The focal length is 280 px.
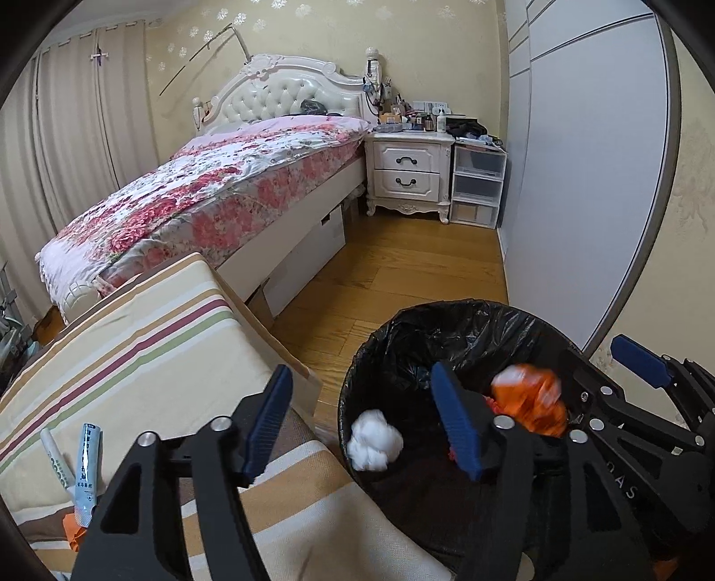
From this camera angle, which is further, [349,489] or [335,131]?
[335,131]

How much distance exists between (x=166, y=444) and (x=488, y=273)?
4.614ft

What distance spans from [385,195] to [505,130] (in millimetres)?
970

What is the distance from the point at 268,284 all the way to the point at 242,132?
1.364m

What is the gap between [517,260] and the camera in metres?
1.023

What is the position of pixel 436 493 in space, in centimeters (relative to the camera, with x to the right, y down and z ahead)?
(7.1, 18.2, 20.5)

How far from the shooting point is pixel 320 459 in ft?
0.410

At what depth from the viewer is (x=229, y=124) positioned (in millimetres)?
1819

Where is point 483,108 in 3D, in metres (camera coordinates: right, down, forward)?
(0.842, -1.319, 1.408)

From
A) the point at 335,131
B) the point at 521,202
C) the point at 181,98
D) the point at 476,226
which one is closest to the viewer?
the point at 521,202

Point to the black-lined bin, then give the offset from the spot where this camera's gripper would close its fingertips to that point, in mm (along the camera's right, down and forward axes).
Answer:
(402,339), offset (43, 6, 152)

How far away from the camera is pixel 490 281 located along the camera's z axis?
3.996ft

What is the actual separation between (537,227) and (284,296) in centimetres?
102.7

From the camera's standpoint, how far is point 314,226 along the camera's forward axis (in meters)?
1.197

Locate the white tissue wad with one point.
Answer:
(375, 440)

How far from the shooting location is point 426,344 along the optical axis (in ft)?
0.959

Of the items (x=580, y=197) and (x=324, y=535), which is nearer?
(x=324, y=535)

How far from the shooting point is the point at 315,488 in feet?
0.370

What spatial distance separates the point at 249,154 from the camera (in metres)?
0.874
